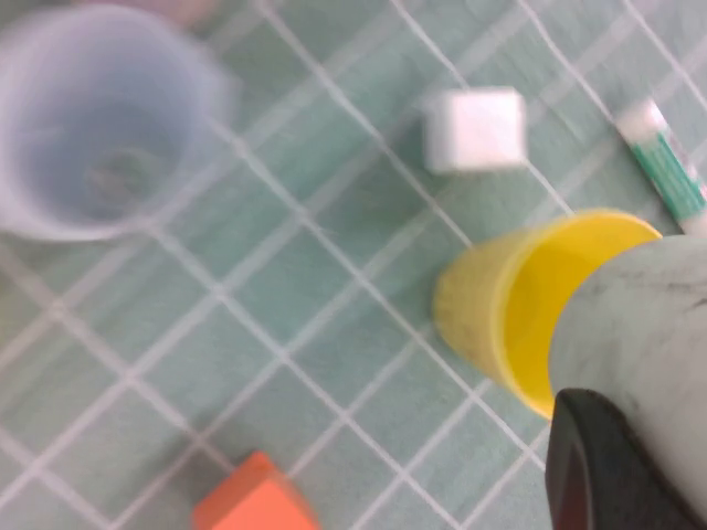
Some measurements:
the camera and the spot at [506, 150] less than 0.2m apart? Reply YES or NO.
NO

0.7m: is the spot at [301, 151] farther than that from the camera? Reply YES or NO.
NO

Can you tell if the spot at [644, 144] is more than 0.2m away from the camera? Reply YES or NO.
YES

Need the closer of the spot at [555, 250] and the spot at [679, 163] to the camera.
The spot at [555, 250]

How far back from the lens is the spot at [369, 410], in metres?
0.313m

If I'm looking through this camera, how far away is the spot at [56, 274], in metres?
0.281m

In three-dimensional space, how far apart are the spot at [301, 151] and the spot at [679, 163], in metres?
0.194m

